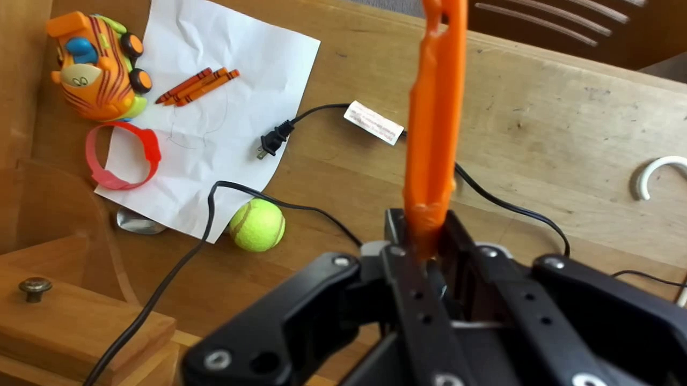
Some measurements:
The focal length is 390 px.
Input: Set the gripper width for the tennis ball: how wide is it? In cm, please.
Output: 6 cm
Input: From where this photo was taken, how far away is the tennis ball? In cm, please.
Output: 44 cm
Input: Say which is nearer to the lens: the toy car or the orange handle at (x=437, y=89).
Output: the orange handle
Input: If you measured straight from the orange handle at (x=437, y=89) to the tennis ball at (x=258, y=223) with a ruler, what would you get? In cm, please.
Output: 34 cm
